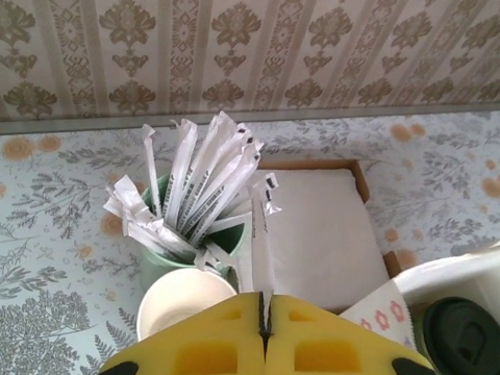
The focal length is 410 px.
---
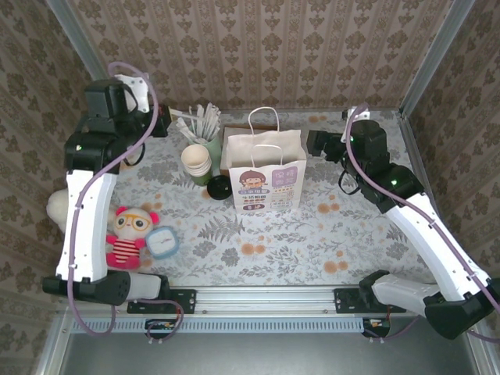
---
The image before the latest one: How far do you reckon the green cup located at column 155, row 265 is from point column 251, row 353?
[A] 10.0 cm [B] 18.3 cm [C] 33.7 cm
[C]
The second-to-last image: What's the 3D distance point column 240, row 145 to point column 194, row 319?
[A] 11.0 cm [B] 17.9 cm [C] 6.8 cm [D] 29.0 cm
[D]
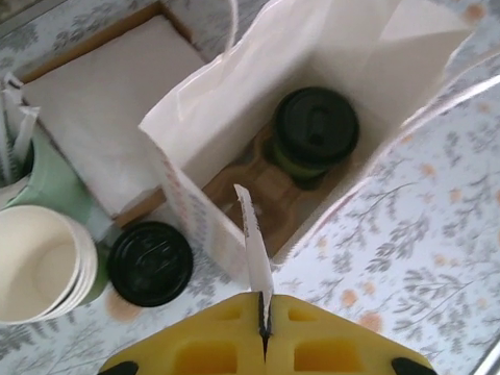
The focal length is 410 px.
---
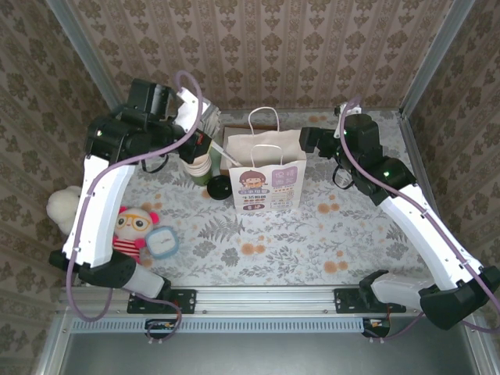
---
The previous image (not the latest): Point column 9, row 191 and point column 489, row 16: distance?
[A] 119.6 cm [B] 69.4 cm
[B]
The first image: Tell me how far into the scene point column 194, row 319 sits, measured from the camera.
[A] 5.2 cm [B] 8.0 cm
[B]
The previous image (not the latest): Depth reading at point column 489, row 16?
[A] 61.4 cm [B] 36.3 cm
[A]
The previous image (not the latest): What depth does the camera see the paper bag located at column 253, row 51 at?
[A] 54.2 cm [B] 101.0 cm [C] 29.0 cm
[C]
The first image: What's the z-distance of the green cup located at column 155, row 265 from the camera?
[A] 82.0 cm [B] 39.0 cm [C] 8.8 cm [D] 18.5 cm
[B]
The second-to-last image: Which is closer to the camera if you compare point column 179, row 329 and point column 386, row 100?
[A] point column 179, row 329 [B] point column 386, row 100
[A]
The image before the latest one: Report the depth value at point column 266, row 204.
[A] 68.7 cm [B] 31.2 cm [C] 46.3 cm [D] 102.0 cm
[C]
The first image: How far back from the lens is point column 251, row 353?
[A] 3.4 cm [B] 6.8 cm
[B]
